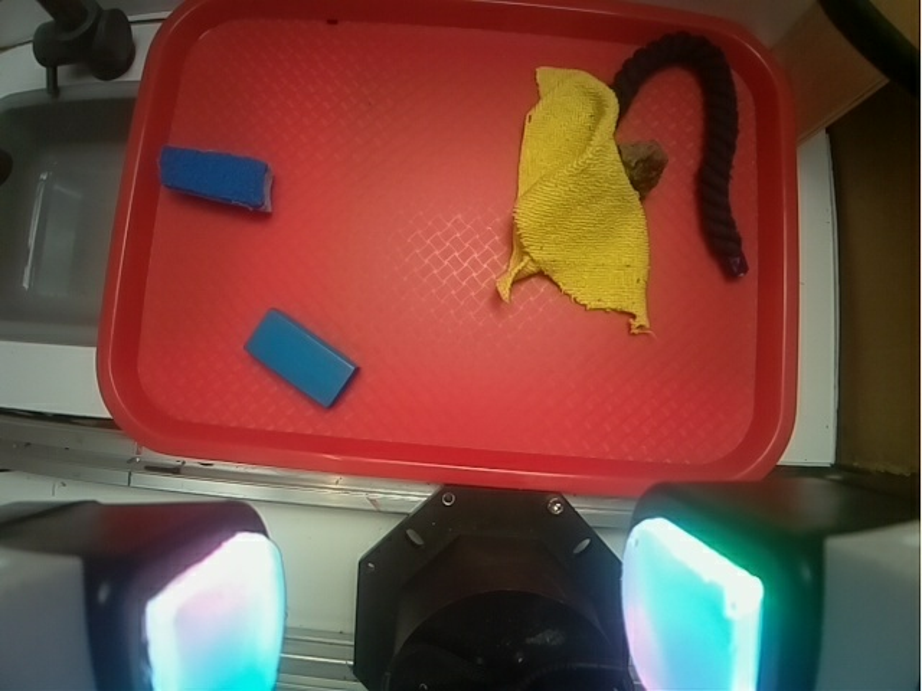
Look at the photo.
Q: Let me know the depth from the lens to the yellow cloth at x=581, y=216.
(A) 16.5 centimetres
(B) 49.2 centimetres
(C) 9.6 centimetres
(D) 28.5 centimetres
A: D
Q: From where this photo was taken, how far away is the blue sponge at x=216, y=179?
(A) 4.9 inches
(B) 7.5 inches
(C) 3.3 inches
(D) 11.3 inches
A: D
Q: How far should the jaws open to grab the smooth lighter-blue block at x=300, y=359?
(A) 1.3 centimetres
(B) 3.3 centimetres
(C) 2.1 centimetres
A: B
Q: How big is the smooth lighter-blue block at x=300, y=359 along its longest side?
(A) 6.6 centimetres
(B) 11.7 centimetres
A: A
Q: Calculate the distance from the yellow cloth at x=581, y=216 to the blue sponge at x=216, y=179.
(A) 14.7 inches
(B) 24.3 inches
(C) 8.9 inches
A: C
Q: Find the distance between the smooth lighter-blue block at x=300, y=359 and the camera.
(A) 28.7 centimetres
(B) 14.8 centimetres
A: A
